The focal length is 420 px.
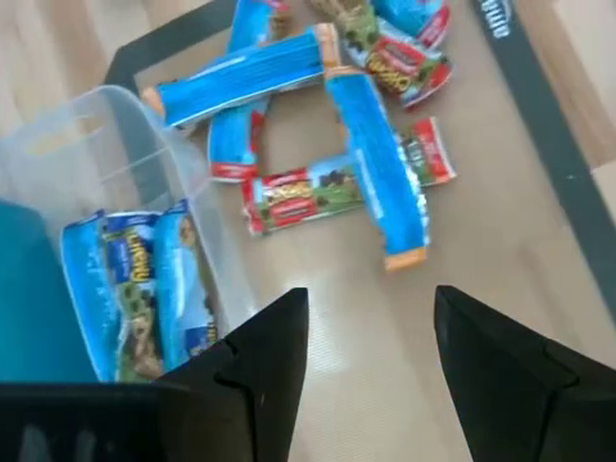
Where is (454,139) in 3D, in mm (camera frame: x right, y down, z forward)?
(100, -62, 275)

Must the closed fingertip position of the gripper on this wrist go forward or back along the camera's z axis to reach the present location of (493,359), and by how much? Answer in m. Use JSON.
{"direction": "back", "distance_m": 0.037}

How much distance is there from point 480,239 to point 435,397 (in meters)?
0.109

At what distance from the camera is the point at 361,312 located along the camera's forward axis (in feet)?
0.927

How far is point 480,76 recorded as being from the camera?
0.274 m

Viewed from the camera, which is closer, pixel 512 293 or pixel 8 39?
pixel 512 293

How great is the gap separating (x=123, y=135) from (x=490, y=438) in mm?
336

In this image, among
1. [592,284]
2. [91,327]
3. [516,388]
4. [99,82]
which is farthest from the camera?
[99,82]

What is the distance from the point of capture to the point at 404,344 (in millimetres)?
275

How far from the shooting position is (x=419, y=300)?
0.275 meters

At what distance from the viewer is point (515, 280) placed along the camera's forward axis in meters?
0.262

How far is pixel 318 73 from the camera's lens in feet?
0.915

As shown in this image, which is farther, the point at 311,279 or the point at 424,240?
the point at 311,279

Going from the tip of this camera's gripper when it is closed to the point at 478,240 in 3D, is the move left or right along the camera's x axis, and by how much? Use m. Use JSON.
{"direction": "right", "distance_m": 0.095}

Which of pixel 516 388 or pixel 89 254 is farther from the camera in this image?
pixel 89 254

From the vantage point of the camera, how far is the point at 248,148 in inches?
11.46

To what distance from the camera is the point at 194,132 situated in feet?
1.042

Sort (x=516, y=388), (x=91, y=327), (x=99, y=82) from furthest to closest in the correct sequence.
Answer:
(x=99, y=82), (x=91, y=327), (x=516, y=388)

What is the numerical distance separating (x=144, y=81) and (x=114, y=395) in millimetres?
345

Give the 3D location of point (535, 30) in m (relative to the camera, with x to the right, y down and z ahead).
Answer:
(0.153, -0.135, 0.268)

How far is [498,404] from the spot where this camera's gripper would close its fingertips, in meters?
0.043

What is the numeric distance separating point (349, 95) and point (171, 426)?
252mm

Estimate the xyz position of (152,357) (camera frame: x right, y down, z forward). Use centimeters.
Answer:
(-10.4, 8.5, 28.5)

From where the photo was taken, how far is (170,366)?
0.926ft

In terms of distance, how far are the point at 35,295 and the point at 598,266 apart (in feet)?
1.254

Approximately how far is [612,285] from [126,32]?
1.314 feet

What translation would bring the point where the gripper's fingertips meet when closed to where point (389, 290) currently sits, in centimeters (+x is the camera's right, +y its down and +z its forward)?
(3.8, 2.1, 17.1)
